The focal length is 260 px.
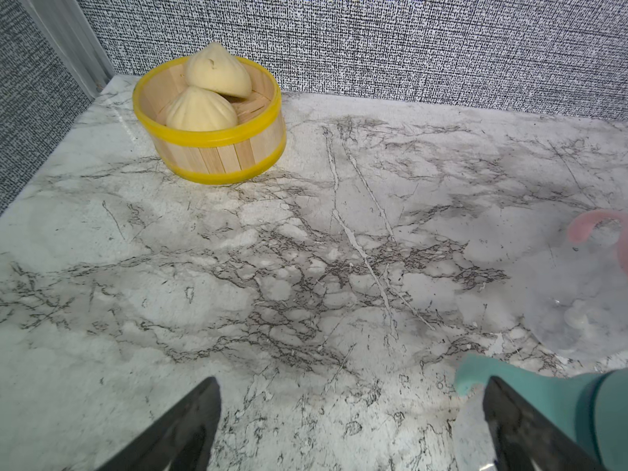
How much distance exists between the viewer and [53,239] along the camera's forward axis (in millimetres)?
287

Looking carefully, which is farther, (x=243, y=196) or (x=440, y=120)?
(x=440, y=120)

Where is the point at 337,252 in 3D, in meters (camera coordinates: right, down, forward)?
(0.027, 0.017, 0.279)

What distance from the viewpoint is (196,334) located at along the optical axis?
0.782 feet

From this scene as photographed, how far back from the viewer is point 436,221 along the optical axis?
0.300 metres

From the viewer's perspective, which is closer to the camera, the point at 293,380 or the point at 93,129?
the point at 293,380

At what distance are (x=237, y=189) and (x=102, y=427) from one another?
0.222 m

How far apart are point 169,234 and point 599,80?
0.703 metres

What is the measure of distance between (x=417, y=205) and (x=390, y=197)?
3.5cm

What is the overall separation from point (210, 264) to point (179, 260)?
3.0 cm

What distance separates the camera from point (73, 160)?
342 millimetres

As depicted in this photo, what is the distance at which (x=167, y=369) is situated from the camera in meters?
0.225

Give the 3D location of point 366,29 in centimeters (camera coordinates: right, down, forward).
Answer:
(8.2, -29.3, 39.7)

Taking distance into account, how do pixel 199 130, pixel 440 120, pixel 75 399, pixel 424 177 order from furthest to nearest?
pixel 440 120 > pixel 424 177 > pixel 199 130 > pixel 75 399

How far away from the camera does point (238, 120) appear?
0.328 metres

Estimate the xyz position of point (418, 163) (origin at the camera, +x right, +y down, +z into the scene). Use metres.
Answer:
(0.146, -0.093, 0.350)

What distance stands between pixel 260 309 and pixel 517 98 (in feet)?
1.783

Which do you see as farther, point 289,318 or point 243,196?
point 243,196

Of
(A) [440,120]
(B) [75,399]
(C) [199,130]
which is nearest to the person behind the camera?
(B) [75,399]

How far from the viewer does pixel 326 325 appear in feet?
0.788

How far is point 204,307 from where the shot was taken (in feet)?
0.822

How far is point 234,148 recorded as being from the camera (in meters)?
0.298

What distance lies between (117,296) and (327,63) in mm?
410
